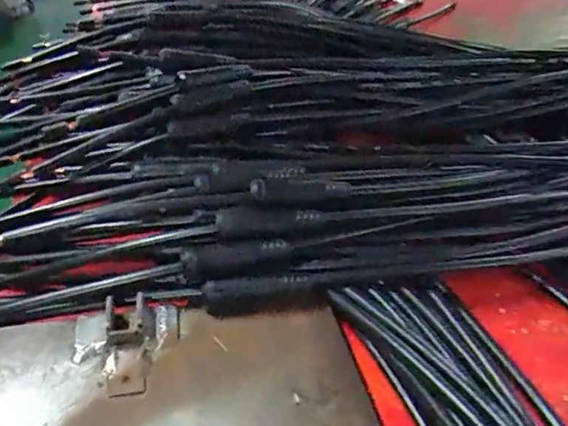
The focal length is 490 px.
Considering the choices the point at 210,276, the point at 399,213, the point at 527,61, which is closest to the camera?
the point at 210,276

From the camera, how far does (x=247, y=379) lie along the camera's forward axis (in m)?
0.298

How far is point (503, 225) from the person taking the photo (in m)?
0.390

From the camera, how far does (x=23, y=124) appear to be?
455 millimetres

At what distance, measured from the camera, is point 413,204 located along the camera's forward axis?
0.381m

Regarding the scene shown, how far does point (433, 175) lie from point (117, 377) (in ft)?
0.936

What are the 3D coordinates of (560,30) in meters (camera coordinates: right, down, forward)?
(0.598, -0.396, 1.102)

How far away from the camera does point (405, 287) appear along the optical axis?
13.73 inches

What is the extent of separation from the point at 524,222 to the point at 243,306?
0.750ft

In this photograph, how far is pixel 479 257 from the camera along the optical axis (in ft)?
1.177

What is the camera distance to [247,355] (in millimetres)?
311

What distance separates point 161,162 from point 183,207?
66 mm

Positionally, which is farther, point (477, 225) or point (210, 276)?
point (477, 225)

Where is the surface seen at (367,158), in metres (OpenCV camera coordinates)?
(0.073, -0.048, 0.435)

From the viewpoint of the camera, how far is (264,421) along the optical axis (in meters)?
0.276

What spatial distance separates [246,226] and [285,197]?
36 mm

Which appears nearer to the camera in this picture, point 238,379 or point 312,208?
point 238,379

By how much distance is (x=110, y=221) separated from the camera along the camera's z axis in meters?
0.365

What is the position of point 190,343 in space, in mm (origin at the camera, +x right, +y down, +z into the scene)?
(-60, 83, 309)

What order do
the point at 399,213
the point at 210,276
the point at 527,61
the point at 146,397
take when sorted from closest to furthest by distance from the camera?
1. the point at 146,397
2. the point at 210,276
3. the point at 399,213
4. the point at 527,61

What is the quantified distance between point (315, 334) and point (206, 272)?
3.30 inches

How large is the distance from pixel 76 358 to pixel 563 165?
0.412 metres

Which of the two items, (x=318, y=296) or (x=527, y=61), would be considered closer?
(x=318, y=296)
